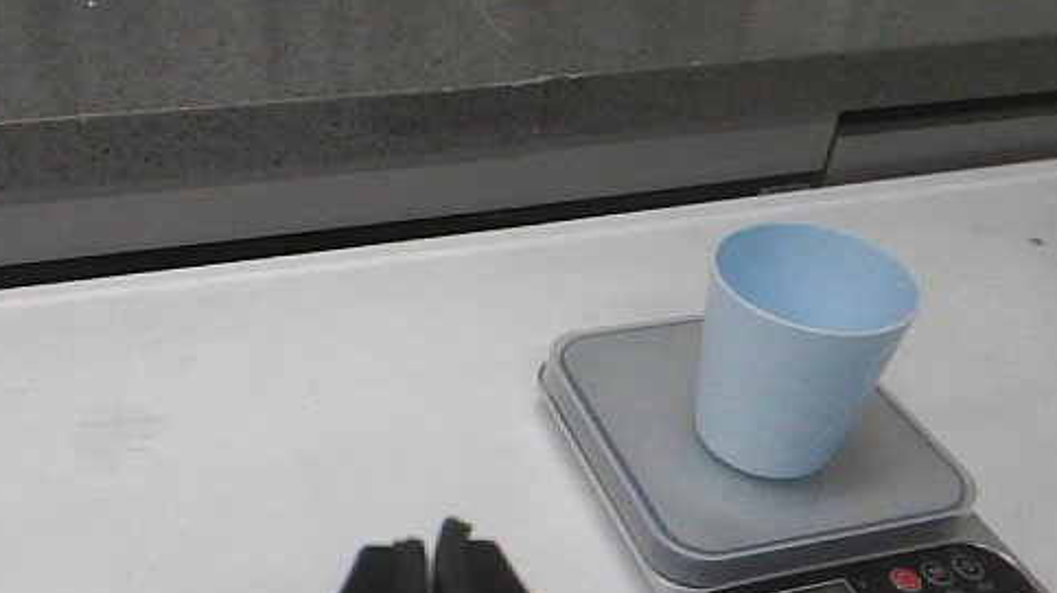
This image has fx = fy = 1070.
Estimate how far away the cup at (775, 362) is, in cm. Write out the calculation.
True span ≈ 10.1 cm
Edge pixels: (727, 460), (840, 233)
Span in pixels = √((840 − 727)² + (460 − 233)²) = 254 px
Depth = focal length × true span / span in pixels = 1070 × 10.1 / 254 = 42.5 cm
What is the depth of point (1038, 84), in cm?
71.3
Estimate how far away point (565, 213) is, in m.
0.67
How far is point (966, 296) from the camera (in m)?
0.61
